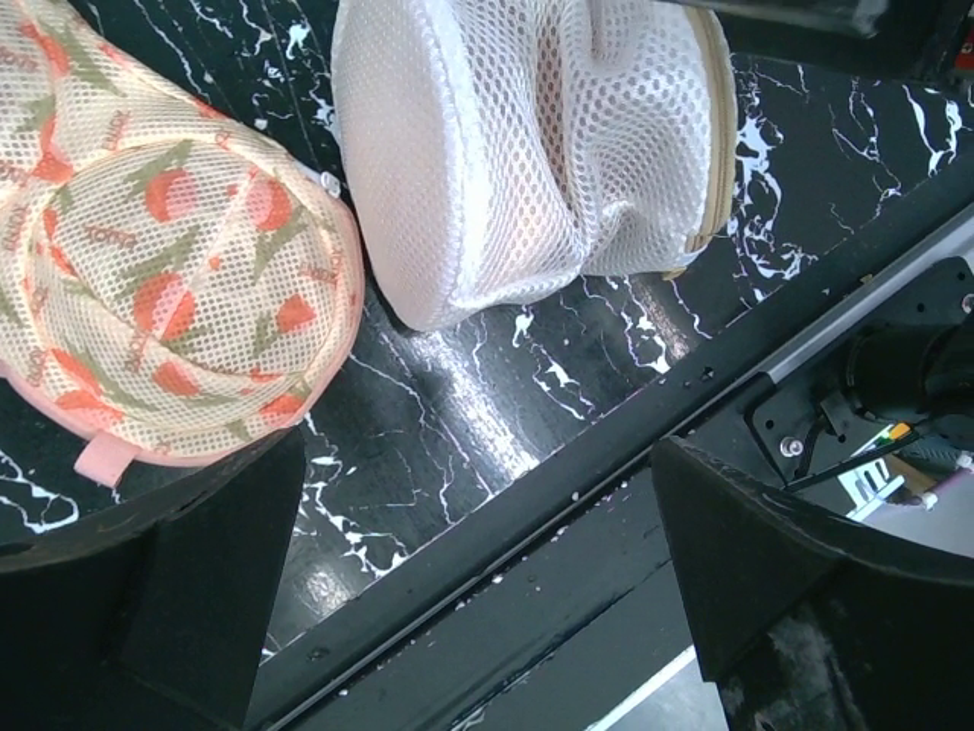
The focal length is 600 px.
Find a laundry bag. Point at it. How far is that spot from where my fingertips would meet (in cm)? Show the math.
Where the fingertips would meet: pixel (481, 448), depth ≈ 14.9 cm
Laundry bag: pixel (536, 143), depth ≈ 22.7 cm
Ahead = object depth - fingertip depth = 22.7 - 14.9 = 7.8 cm
Right of the fingertips ≈ 2.0 cm
Down from the fingertips ≈ -10.7 cm
Straight-line distance = √(ahead² + right² + down²) = √(7.8² + 2.0² + (-10.7)²) = 13.4 cm
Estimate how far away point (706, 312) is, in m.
0.388
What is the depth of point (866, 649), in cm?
6.7
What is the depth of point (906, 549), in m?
0.082
